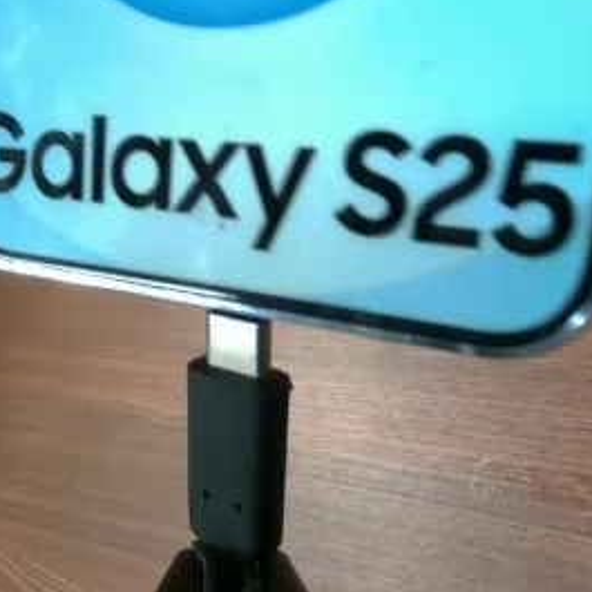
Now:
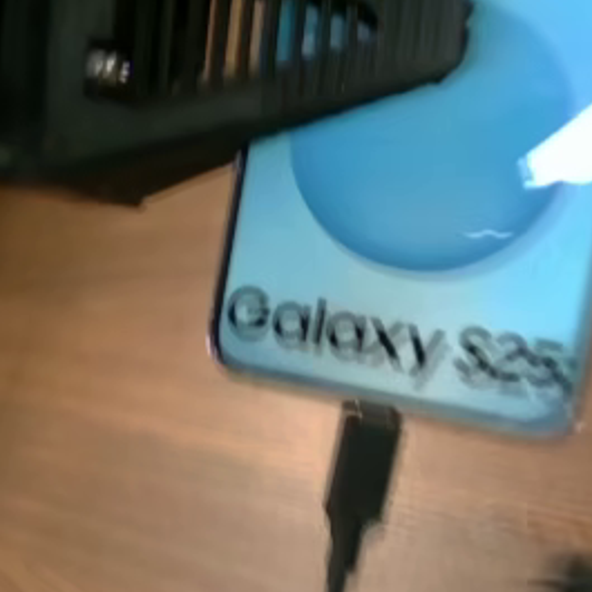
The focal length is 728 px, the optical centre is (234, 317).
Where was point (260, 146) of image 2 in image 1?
moved
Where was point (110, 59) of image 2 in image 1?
moved
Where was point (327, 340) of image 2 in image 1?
moved
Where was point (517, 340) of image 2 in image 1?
moved
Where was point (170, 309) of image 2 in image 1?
hidden
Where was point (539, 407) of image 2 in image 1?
moved
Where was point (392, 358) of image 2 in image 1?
moved
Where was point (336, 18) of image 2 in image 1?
moved
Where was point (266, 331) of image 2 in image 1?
moved
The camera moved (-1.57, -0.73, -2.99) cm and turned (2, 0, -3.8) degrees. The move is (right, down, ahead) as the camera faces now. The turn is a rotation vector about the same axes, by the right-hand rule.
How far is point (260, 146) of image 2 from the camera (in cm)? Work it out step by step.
Same point in image 1: it moved, so can't triangulate
Depth ≈ 14.2 cm
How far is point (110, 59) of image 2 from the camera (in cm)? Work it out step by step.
Same point in image 1: it moved, so can't triangulate
Depth ≈ 12.7 cm
